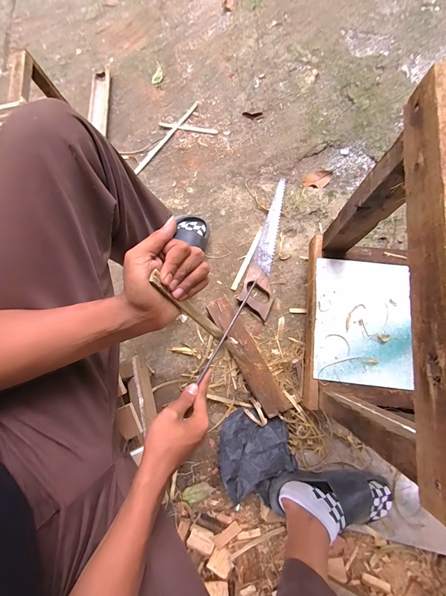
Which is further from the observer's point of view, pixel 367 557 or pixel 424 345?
pixel 367 557

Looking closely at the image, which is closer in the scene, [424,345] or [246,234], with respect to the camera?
[424,345]

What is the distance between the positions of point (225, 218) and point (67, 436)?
0.686m

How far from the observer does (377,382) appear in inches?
24.28

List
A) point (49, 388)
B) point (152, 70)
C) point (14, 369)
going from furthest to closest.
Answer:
1. point (152, 70)
2. point (49, 388)
3. point (14, 369)

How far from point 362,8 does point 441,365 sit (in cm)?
137.8

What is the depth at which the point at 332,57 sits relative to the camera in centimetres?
97.5

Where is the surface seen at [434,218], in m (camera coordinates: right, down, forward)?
(0.192, -0.072, 0.257)

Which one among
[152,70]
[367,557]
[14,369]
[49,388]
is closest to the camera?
[14,369]

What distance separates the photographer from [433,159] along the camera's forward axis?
0.262 m

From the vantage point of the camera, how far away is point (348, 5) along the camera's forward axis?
3.338 feet

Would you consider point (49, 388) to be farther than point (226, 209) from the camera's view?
No

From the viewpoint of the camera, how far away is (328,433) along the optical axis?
691mm

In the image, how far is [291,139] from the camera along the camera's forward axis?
35.79 inches

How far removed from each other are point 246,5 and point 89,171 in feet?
3.872

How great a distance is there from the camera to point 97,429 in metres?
0.375

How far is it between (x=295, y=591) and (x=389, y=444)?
0.326 meters

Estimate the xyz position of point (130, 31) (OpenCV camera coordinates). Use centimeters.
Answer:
(-34.5, -98.7, 104.8)

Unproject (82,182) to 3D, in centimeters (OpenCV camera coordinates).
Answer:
(-17.1, -14.0, 34.4)

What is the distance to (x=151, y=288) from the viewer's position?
0.293 meters

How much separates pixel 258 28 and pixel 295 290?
0.976 metres

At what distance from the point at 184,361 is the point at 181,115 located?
2.634 ft

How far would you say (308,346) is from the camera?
0.658 m
